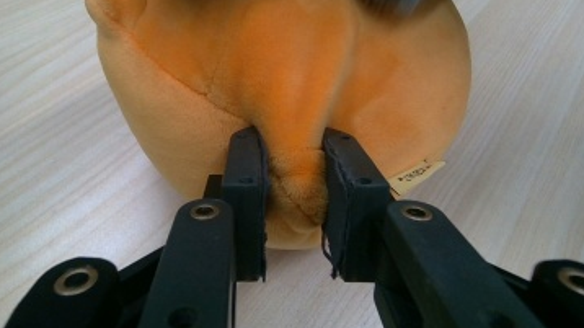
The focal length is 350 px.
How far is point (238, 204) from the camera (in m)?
0.074
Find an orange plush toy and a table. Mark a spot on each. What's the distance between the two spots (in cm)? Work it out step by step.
Orange plush toy: pixel (274, 67), depth ≈ 9.1 cm
Table: pixel (13, 106), depth ≈ 18.9 cm
Gap in the image plane ≈ 13.6 cm
Depth gap = 18.9 − 9.1 = 9.8 cm
Total distance = √(gap in the image plane² + depth gap²) = √(13.6² + 9.8²) = 16.8 cm
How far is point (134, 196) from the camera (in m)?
0.165
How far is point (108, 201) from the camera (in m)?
0.163
